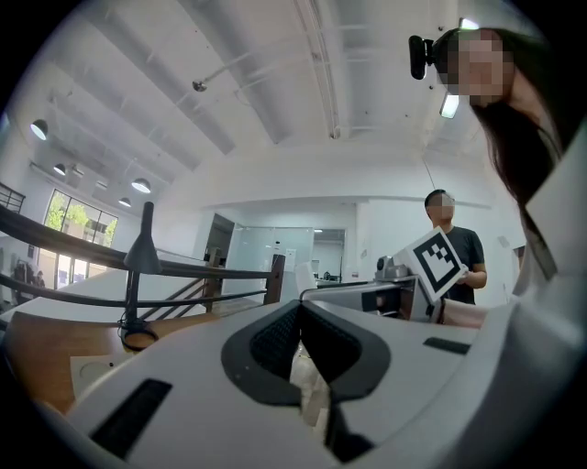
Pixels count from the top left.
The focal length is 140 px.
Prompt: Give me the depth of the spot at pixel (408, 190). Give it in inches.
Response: 59.7

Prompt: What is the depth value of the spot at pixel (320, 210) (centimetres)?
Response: 360.1

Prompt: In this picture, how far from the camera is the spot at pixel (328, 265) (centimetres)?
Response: 378.9

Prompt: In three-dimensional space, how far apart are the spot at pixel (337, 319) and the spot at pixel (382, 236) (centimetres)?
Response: 181.7

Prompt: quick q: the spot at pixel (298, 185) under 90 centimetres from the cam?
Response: No

